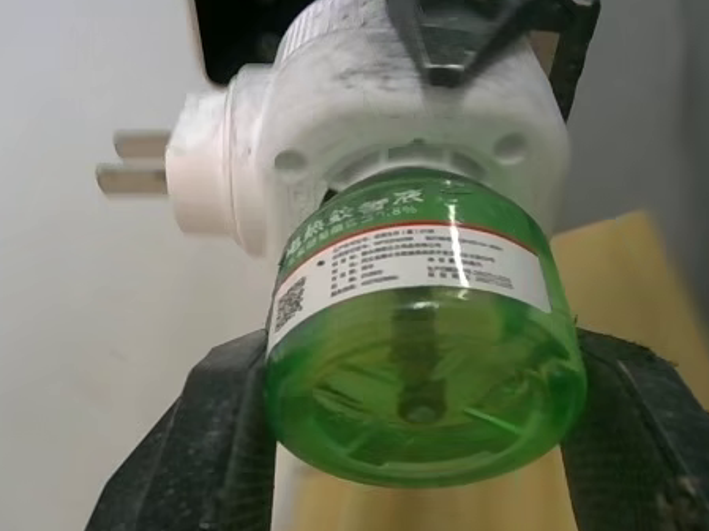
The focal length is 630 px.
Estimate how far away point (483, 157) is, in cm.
9.6
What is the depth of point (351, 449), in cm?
8.3
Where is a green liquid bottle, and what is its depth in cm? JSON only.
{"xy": [423, 367], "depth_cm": 7.5}
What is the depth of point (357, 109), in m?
0.092
